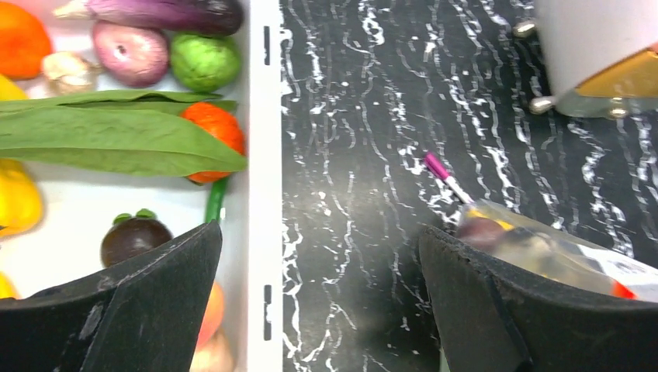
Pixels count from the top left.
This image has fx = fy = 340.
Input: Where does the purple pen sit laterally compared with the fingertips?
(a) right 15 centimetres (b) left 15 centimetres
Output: a
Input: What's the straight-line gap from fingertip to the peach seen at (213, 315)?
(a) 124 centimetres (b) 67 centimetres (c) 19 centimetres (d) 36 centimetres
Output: c
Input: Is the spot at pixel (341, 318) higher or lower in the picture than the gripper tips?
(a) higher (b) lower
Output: b
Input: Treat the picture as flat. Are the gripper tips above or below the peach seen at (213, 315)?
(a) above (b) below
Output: a
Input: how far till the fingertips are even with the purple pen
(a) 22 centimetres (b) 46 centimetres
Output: a
